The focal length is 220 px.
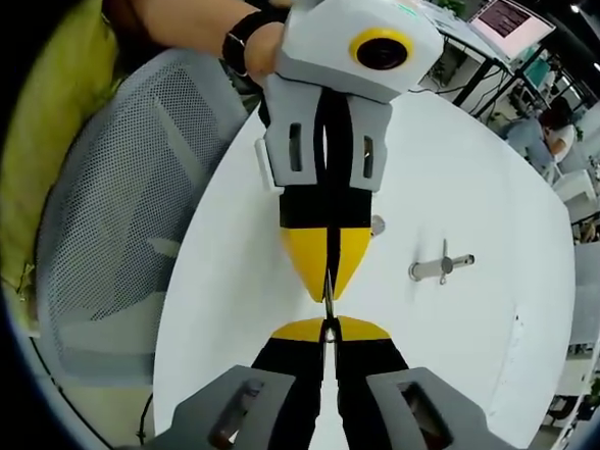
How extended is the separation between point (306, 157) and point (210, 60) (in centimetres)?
25.2

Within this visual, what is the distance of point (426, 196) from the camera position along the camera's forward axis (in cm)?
28.6

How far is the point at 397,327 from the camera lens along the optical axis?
0.227 m

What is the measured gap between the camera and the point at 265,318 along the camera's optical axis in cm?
22.3

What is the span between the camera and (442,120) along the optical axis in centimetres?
35.0

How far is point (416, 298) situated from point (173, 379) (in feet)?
1.095

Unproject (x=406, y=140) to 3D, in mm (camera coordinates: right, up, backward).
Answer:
(179, 146, -317)

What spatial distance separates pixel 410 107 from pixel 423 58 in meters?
0.362

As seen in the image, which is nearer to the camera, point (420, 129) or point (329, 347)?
point (329, 347)

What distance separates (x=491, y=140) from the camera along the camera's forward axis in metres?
0.363

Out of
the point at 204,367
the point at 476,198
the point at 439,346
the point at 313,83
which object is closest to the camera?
the point at 313,83

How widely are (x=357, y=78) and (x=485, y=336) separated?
1.315 ft

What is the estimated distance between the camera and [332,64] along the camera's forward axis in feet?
0.265

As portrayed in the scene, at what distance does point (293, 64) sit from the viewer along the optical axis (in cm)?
8.2

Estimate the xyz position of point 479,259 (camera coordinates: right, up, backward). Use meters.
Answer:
(0.290, -0.059, -0.262)

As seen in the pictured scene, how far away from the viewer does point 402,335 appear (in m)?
0.224

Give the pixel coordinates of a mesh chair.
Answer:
(117, 222)

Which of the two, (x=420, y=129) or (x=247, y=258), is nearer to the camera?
(x=247, y=258)
